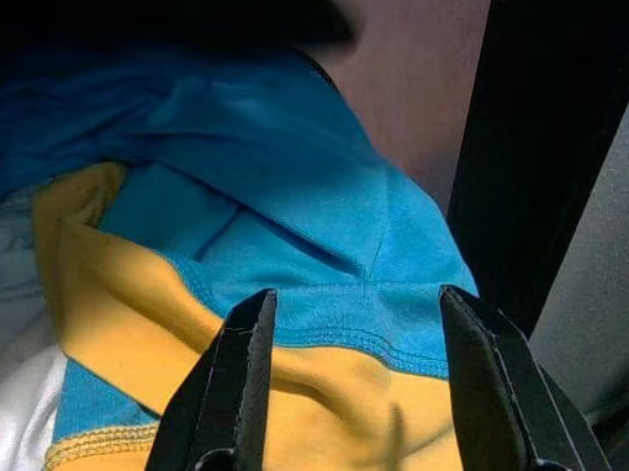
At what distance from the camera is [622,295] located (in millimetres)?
642

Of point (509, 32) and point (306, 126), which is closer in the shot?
point (306, 126)

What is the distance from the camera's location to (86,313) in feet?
0.510

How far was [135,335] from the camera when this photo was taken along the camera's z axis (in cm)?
15.1

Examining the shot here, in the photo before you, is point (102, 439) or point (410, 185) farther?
point (410, 185)

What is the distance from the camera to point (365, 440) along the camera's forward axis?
141 millimetres

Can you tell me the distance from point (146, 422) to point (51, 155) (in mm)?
128

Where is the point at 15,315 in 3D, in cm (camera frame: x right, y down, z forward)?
(-10.1, 2.7, 16.5)

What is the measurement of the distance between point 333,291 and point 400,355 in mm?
29

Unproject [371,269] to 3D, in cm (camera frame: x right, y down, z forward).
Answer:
(2.1, 1.2, 18.3)

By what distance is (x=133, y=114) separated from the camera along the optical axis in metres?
0.213

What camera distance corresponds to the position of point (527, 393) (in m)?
0.077

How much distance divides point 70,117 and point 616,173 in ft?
1.562

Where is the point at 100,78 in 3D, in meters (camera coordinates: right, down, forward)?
(-0.094, -0.069, 0.218)

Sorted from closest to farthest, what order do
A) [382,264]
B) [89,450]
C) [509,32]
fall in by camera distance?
[89,450]
[382,264]
[509,32]

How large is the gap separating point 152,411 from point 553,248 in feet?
1.551

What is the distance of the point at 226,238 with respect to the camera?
18.0 cm

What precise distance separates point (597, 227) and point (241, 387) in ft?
1.775

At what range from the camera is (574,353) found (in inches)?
26.96

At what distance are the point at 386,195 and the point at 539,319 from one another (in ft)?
1.515

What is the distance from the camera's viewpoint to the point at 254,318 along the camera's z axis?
9.4 centimetres

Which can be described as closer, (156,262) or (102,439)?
(102,439)

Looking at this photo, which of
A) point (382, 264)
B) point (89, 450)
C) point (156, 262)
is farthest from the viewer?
point (382, 264)
